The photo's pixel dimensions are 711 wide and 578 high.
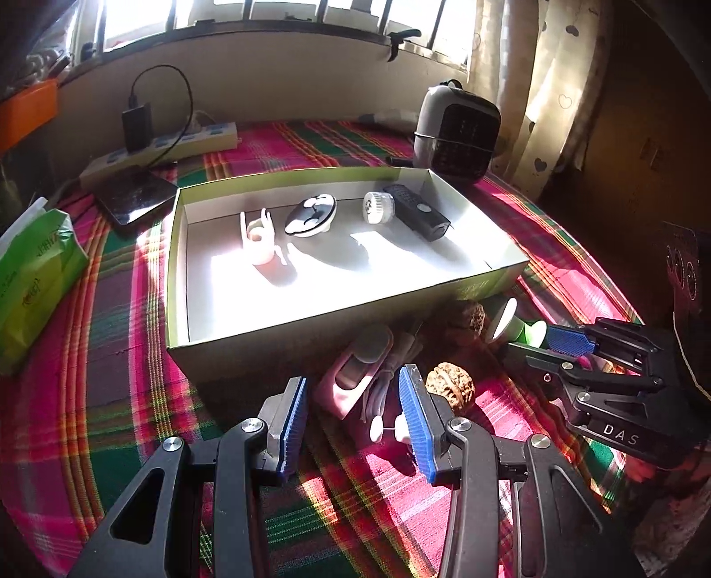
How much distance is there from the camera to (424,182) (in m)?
0.267

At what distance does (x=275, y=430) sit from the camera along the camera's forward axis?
76mm

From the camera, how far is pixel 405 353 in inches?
5.44

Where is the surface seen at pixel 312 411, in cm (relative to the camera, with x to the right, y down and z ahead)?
(-2.1, 5.2, 12.4)

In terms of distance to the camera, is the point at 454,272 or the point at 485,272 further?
the point at 454,272

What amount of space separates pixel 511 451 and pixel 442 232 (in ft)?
0.635

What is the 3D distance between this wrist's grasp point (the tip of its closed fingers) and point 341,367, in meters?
0.011

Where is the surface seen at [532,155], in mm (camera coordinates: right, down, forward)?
(587, -487, 669)

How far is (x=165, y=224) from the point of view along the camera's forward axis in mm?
189

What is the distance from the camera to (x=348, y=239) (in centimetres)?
20.8

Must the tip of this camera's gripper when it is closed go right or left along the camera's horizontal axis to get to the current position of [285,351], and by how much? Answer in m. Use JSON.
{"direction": "left", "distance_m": 0.032}

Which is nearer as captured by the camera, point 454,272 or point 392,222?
point 454,272

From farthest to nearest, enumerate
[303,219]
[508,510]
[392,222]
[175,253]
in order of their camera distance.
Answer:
[392,222], [303,219], [175,253], [508,510]

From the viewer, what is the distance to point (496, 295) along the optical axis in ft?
0.656

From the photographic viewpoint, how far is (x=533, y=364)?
13.0 centimetres

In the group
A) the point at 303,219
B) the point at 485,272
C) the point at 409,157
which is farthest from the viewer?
the point at 409,157

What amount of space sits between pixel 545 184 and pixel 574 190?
0.127 metres

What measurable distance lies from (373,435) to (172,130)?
0.542 metres

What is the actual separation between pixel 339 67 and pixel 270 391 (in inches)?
22.49

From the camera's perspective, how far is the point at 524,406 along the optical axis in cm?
14.1

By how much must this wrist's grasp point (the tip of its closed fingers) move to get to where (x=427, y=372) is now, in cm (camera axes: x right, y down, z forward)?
(4.1, 0.5, 1.8)

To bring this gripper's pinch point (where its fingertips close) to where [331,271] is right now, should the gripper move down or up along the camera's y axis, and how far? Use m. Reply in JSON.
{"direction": "up", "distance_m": 0.056}

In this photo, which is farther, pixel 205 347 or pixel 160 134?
pixel 160 134

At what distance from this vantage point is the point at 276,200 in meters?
0.214

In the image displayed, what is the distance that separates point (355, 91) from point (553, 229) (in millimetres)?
462

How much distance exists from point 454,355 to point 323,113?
531mm

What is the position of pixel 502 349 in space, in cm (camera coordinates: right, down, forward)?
(9.4, 3.0, 15.5)
